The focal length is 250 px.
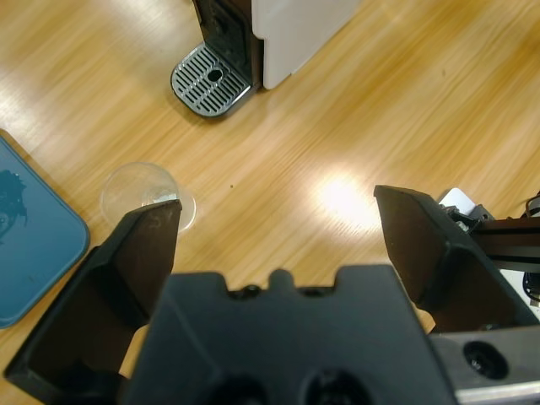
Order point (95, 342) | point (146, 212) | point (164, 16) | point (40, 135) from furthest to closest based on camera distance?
point (164, 16) → point (40, 135) → point (146, 212) → point (95, 342)

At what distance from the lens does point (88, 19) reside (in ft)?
1.08

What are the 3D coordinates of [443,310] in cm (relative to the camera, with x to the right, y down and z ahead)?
(5.5, 3.0, 8.2)

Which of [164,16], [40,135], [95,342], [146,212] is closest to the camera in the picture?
[95,342]

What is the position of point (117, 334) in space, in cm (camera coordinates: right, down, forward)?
(-5.1, 3.7, 8.0)

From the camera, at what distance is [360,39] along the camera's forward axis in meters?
0.36

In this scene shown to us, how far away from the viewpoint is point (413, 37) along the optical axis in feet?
1.20

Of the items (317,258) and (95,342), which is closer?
(95,342)

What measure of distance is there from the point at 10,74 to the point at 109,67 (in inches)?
5.30

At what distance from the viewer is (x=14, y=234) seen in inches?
11.81

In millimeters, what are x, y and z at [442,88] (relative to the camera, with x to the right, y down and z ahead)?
(244, -191, 364)

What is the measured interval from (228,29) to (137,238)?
0.26 meters

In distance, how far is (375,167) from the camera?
1.137ft

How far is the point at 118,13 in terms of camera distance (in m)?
0.33

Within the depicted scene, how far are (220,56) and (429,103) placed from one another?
0.30 m

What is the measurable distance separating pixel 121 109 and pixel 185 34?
0.439ft

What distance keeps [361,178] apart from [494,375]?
0.32 meters

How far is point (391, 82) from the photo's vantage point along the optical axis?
0.36 m

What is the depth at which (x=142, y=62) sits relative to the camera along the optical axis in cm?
33.0

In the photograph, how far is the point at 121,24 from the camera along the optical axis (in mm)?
332

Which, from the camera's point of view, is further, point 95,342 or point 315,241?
point 315,241

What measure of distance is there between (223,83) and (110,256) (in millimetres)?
298

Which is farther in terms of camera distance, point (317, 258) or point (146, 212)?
point (317, 258)
